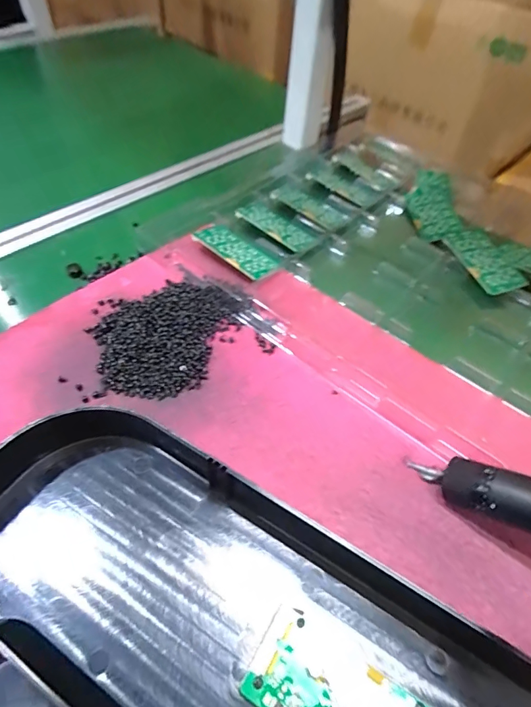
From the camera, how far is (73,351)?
36.9 centimetres

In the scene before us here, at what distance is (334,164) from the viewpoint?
59.8 cm

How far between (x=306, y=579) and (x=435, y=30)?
3.209 ft

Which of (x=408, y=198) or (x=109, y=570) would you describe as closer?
(x=109, y=570)

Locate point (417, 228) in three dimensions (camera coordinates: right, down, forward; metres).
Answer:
(0.188, -0.154, 0.521)

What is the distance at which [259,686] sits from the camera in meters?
0.226

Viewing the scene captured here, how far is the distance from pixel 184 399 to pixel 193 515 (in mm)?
96

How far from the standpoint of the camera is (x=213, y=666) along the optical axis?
23.5 centimetres

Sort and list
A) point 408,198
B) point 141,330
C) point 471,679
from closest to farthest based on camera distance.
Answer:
1. point 471,679
2. point 141,330
3. point 408,198

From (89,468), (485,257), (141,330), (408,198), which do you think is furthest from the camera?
(408,198)

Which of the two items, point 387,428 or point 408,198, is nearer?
point 387,428

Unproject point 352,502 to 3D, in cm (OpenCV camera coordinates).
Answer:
(6.2, 10.7, 30.1)

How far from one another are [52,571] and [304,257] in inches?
13.88

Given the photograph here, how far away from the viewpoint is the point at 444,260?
48.3 cm

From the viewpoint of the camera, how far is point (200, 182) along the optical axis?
0.579 meters

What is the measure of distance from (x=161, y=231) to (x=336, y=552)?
369 millimetres

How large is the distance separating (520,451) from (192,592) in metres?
0.267

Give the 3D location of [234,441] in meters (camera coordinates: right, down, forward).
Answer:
(-0.024, 0.068, 0.324)

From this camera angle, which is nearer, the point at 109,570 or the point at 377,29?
the point at 109,570

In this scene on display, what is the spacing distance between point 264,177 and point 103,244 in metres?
0.240

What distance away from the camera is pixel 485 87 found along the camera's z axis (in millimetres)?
795

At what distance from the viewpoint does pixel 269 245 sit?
47.0cm

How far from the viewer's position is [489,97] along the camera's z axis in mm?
802
